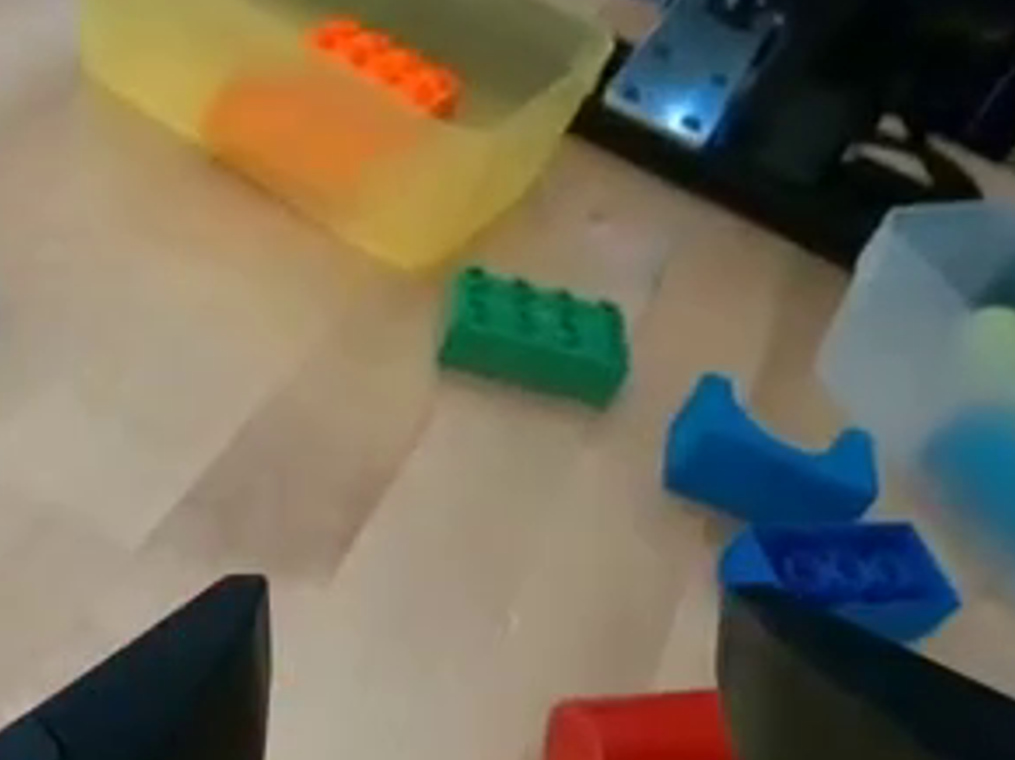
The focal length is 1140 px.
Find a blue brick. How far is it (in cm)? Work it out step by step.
Location: (841, 576)
Opposite edges: (744, 532), (961, 600)
Size in the image = √((961 - 744)² + (600 - 532)²) = 227 px
Real size ≈ 7.0 cm
Depth = focal length · real size / size in the image = 1140 · 7.0 / 227 = 35.2 cm
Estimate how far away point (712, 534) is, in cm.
36.4
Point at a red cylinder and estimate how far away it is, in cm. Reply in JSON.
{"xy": [642, 758], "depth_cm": 26.8}
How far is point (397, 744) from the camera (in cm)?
28.5
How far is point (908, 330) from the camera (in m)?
0.396
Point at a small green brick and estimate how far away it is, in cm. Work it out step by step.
Location: (537, 334)
Opposite edges: (445, 313), (628, 361)
Size in the image = √((628 - 445)² + (361 - 313)²) = 189 px
Real size ≈ 6.4 cm
Depth = focal length · real size / size in the image = 1140 · 6.4 / 189 = 38.6 cm
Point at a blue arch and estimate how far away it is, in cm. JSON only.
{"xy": [768, 453], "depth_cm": 35.3}
